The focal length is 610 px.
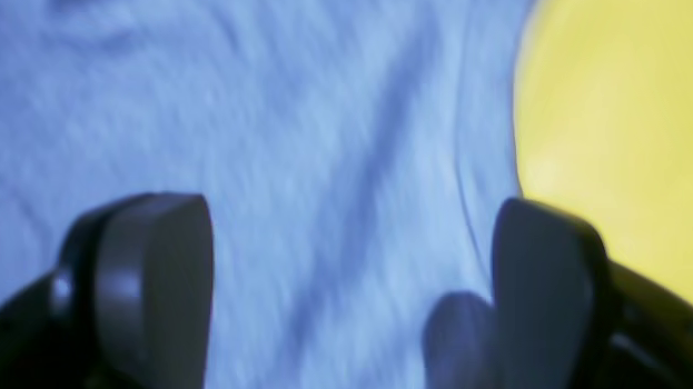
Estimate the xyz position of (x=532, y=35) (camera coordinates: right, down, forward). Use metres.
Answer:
(0.062, -0.053, 0.213)

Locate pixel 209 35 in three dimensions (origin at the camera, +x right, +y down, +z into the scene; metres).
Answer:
(-0.054, -0.062, 0.251)

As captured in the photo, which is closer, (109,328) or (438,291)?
(109,328)

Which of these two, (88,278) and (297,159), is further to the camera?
(297,159)

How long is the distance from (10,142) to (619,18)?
0.25 m

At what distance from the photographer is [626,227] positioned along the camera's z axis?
189mm

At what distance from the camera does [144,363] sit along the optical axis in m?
0.08

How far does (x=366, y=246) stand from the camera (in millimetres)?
210

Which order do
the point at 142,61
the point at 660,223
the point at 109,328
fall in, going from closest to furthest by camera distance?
the point at 109,328
the point at 660,223
the point at 142,61

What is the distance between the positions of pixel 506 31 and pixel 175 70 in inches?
5.08

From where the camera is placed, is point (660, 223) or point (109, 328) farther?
point (660, 223)

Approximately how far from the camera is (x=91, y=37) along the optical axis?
0.27 meters

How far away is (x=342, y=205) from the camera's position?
21.7cm

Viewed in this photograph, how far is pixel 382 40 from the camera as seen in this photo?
227 mm

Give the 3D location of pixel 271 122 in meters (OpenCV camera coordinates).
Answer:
(-0.028, -0.026, 0.234)

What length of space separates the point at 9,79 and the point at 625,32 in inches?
9.96

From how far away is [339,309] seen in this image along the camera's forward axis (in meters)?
0.21

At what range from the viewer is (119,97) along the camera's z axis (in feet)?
0.85

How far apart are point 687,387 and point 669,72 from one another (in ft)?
0.52

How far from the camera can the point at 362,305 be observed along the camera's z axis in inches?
8.13

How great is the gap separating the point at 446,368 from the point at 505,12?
0.12 m

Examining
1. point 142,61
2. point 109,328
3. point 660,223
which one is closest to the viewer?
point 109,328

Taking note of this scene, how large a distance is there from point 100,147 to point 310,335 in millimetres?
123
